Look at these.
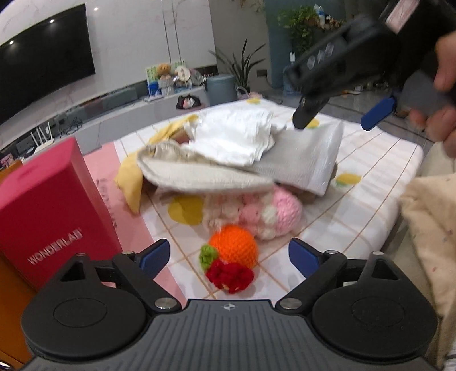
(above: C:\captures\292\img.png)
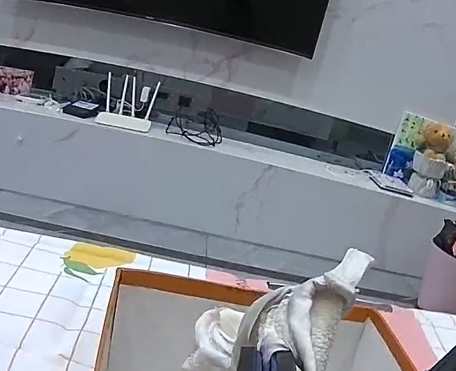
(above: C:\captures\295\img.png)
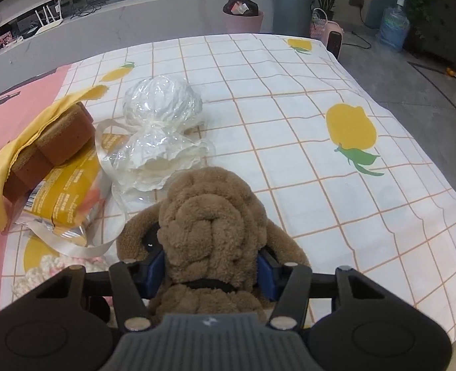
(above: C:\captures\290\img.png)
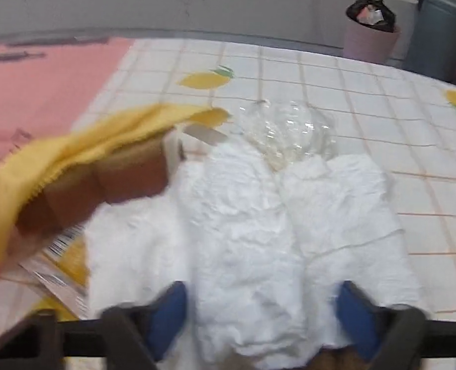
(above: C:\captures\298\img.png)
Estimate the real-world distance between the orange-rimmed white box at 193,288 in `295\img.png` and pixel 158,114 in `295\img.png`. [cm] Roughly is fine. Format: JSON {"estimate_cm": 164}
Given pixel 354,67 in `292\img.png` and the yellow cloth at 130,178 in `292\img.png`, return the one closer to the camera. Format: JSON {"estimate": "pixel 354,67 in `292\\img.png`"}
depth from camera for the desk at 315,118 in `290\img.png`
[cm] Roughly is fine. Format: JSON {"estimate_cm": 26}
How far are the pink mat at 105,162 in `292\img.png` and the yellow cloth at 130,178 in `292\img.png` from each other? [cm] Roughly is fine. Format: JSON {"estimate_cm": 19}
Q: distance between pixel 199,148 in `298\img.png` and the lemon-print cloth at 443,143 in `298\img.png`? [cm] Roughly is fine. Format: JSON {"estimate_cm": 26}
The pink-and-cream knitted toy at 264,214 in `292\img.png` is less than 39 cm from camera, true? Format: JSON {"estimate": true}
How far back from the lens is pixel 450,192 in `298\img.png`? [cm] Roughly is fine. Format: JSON {"estimate_cm": 28}
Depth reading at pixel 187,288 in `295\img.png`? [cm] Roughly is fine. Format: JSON {"estimate_cm": 39}
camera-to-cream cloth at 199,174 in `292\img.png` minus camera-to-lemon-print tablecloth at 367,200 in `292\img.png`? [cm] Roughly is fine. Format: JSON {"estimate_cm": -4}
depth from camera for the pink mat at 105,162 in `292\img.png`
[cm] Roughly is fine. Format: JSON {"estimate_cm": 37}
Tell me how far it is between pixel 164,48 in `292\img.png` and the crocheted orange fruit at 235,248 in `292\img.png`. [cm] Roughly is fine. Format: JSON {"estimate_cm": 201}
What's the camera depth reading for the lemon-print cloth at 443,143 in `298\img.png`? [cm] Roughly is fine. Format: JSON {"estimate_cm": 33}
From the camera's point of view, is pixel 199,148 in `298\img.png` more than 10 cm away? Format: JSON {"estimate": true}
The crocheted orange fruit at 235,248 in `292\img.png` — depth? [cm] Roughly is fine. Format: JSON {"estimate_cm": 16}
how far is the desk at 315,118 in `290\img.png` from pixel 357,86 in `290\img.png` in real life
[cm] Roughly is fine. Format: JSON {"estimate_cm": 16}
